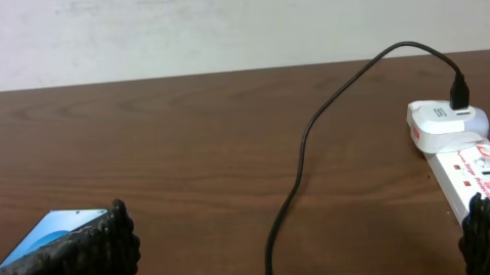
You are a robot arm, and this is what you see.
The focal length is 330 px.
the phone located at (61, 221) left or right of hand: Left.
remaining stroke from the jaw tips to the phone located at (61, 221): 19.3cm.
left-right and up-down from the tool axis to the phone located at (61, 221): 24.2cm left and 16.8cm down.
